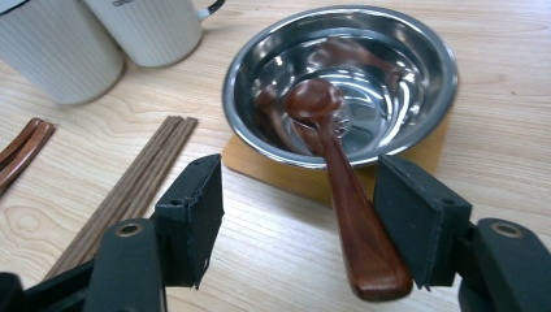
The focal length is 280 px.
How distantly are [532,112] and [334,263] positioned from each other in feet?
0.535

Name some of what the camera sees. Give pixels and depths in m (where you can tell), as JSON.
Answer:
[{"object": "dark wooden spoon", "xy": [345, 195]}, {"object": "steel bowl", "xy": [390, 59], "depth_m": 0.194}]

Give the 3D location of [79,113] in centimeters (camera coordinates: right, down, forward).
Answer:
(-19.5, -4.2, 28.1)

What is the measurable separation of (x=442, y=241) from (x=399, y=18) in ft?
0.539

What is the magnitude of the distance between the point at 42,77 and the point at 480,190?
352 mm

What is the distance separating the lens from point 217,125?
23.3 cm

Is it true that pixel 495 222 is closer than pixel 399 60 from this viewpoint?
Yes

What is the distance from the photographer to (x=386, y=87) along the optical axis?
0.199 meters

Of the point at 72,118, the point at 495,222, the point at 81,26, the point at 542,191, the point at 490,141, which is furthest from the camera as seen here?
the point at 72,118

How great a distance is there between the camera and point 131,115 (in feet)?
0.862

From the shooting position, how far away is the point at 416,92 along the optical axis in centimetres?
17.4

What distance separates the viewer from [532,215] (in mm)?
151

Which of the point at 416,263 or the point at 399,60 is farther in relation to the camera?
the point at 399,60

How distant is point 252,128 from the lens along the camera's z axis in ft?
0.572

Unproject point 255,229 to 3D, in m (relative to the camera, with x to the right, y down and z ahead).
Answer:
(-0.012, 0.047, 0.179)

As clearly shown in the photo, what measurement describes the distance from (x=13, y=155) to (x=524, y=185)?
0.400 meters

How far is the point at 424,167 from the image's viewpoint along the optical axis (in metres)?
0.175

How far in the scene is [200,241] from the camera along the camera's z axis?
78 millimetres
